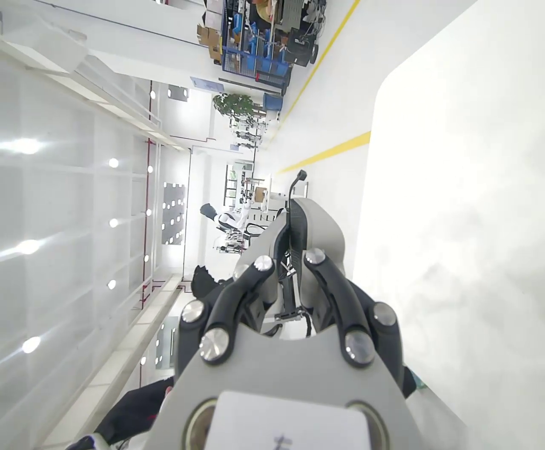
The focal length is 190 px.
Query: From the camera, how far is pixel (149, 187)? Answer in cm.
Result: 635.6 cm.
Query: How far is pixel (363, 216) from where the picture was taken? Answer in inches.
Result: 19.4 in.
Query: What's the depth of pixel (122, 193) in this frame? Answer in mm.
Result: 5271 mm.
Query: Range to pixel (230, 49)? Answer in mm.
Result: 3849 mm.
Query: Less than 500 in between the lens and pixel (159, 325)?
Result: Yep.
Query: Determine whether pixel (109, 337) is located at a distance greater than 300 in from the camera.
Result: Nope.
